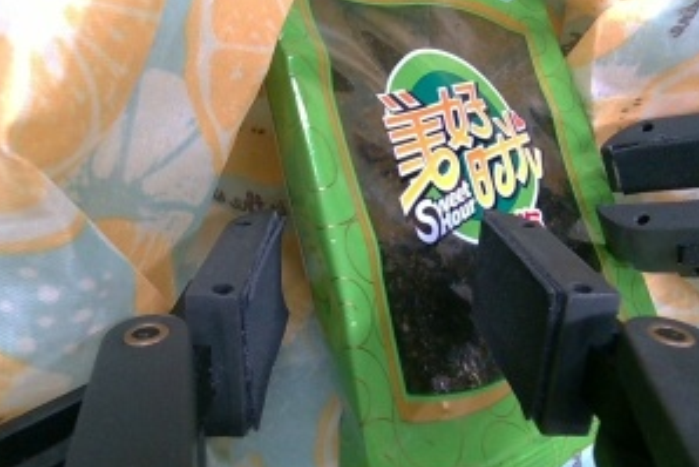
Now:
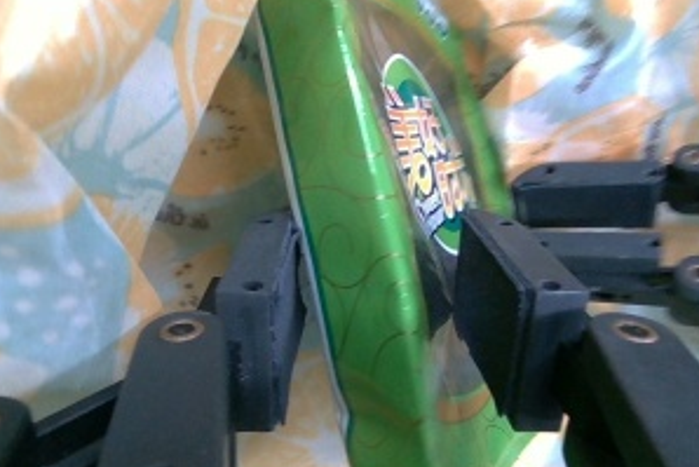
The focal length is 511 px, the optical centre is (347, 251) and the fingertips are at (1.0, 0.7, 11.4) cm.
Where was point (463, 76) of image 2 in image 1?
[540, 33]
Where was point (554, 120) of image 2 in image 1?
[646, 72]
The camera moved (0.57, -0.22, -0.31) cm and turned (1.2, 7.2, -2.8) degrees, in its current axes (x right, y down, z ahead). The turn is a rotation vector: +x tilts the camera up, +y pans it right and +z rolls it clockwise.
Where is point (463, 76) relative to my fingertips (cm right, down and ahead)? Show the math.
Same point in image 1: (540, 33)
Lens distortion: small, but the shift is too small to rely on once the turn is undone
Depth by eye ≈ 16.1 cm
Right of the camera = (x - centre x) · depth / focal length = (463 - 347) · 16.1 / 511 = 3.7 cm
Down from the camera = (y - centre y) · depth / focal length = (76 - 251) · 16.1 / 511 = -5.5 cm
Offset = (right, down, depth) - fingertips = (3.7, -5.5, 16.1) - (1.0, 0.7, 11.4) = (2.7, -6.2, 4.7) cm
Between the fingers? no
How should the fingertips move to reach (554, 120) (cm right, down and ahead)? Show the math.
Same point in image 1: (646, 72)
Lens distortion: small, but the shift is too small to rely on once the turn is undone
Depth by eye ≈ 15.4 cm
Right of the camera = (x - centre x) · depth / focal length = (554 - 347) · 15.4 / 511 = 6.2 cm
Down from the camera = (y - centre y) · depth / focal length = (120 - 251) · 15.4 / 511 = -3.9 cm
Offset = (right, down, depth) - fingertips = (6.2, -3.9, 15.4) - (1.0, 0.7, 11.4) = (5.2, -4.6, 4.0) cm
Between the fingers? no
